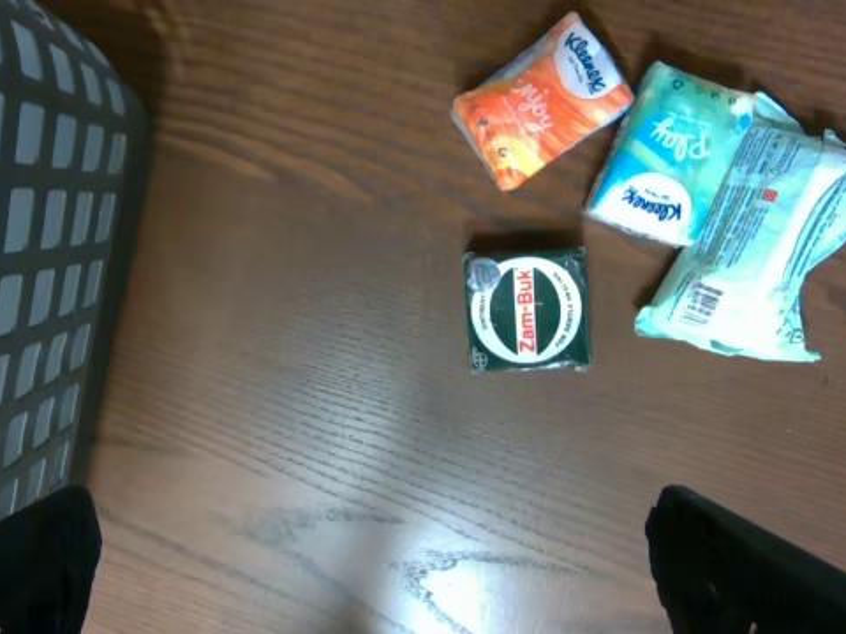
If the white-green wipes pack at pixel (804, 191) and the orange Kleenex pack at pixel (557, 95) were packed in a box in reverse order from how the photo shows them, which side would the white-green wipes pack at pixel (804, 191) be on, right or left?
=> Left.
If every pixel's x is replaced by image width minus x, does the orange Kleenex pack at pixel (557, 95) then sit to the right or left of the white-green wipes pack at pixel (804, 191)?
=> Right.
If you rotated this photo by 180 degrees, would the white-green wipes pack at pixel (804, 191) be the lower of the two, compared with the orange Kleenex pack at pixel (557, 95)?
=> No.
